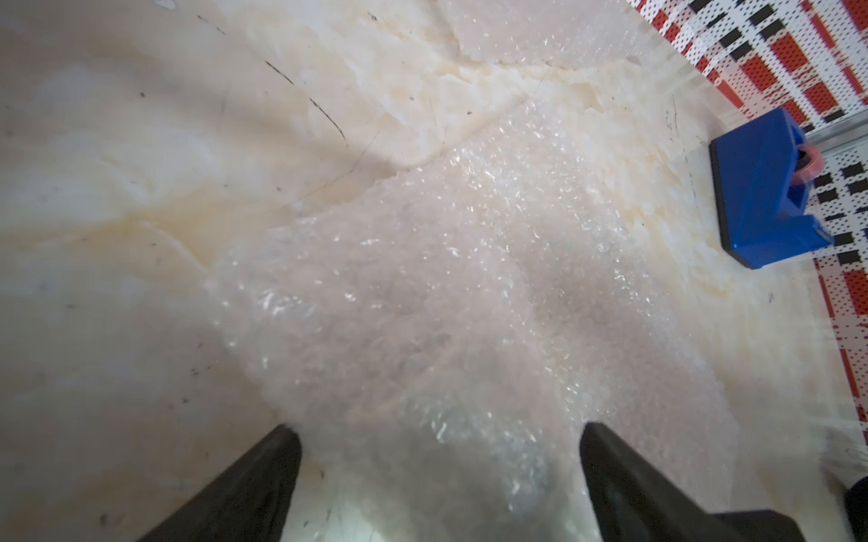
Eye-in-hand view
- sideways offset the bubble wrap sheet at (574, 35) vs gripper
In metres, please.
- 0.127 m right
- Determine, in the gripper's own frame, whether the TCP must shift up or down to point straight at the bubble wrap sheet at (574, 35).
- up
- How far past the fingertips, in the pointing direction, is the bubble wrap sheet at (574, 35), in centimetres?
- 28.3 cm
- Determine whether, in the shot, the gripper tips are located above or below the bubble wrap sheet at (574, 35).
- below
